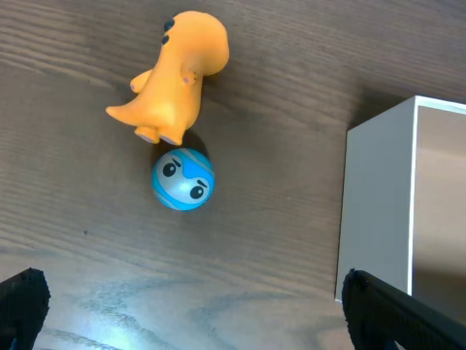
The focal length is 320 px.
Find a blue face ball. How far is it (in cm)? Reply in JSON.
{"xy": [183, 176], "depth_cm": 27.1}
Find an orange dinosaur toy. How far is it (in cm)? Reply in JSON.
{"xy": [162, 110], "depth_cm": 28.2}
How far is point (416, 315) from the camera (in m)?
0.068
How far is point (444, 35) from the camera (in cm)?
39.2
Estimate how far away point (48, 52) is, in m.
0.341
